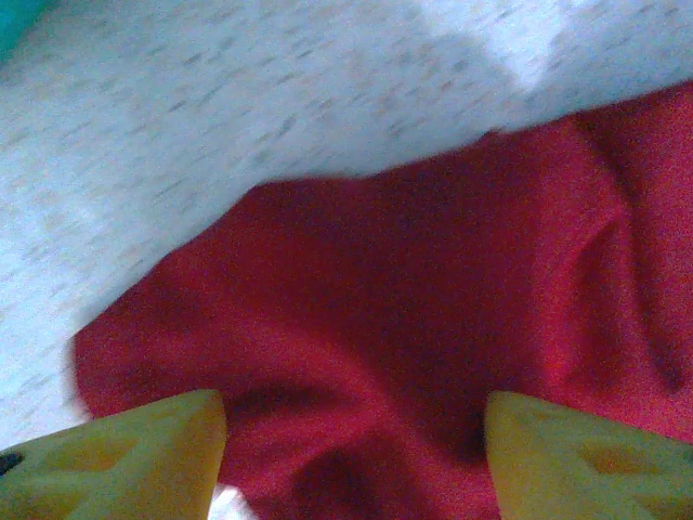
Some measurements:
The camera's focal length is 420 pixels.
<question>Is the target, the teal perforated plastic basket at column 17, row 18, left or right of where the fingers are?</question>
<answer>Left</answer>
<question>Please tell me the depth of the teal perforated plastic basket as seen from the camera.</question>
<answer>10.8 cm</answer>
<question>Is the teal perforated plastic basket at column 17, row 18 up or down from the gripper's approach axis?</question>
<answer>Up</answer>
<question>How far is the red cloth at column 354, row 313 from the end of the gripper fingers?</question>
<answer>2.7 cm</answer>
